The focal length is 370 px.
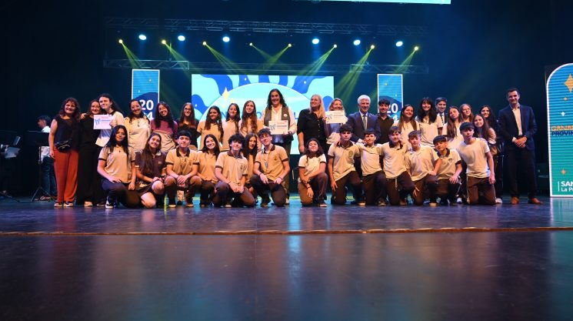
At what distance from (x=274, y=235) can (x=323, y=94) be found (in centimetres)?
738

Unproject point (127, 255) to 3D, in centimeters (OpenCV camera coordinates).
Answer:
(-78, 46, 181)

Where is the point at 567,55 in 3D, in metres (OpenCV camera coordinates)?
(5.38, -2.02, 7.09)

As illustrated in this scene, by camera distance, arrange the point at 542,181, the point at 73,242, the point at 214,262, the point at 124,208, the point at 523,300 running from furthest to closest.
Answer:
1. the point at 542,181
2. the point at 124,208
3. the point at 73,242
4. the point at 214,262
5. the point at 523,300

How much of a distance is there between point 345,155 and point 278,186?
40.1 inches

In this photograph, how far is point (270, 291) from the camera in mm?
1270

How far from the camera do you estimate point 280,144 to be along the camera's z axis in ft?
17.6

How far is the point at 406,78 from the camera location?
9.73 metres

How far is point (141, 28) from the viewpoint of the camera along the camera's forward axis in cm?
873

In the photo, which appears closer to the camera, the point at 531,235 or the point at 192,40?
the point at 531,235

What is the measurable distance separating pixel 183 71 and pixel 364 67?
15.1 ft

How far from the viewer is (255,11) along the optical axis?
8872mm

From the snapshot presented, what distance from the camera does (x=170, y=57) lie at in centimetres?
913

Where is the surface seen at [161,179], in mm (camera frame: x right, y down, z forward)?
(-1564, 240, 4626)

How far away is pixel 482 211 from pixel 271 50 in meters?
7.06

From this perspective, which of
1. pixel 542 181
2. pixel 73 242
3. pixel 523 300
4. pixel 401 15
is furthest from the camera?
pixel 401 15

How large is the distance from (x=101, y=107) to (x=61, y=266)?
389cm

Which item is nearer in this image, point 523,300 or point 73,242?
point 523,300

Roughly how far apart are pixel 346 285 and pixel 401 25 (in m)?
8.94

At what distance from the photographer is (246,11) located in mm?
8864

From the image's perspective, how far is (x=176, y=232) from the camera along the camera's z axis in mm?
2426

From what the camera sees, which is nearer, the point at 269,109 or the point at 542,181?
the point at 269,109

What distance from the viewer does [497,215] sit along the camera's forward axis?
10.9 ft
